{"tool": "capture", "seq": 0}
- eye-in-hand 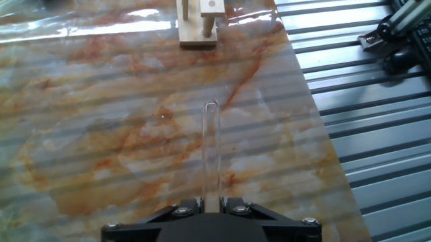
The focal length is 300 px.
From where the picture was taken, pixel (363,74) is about 21 inches away.
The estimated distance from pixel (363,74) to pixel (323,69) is 3 inches.
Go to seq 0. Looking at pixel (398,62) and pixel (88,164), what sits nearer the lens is pixel (88,164).
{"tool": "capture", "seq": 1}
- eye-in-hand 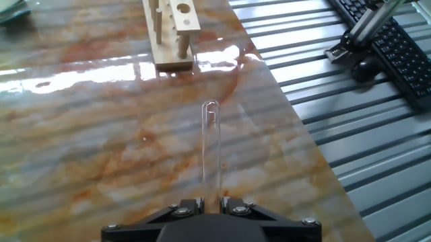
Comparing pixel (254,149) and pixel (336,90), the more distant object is pixel (336,90).
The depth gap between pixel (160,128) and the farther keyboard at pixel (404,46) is 7 inches.
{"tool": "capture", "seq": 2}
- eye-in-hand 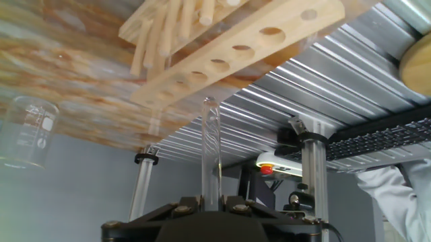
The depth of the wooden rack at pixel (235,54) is 9 inches.
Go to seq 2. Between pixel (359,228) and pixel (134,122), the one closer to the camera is pixel (134,122).
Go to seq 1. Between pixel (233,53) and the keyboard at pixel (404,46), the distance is 14 inches.
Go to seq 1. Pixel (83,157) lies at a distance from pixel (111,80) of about 5 inches.
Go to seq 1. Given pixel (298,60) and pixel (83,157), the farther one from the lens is pixel (298,60).
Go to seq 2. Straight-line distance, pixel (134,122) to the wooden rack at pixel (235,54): 18 inches.
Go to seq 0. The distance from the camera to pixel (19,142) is 17 inches.
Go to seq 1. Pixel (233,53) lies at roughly 22 inches from the camera.
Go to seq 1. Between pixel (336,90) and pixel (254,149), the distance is 8 inches.
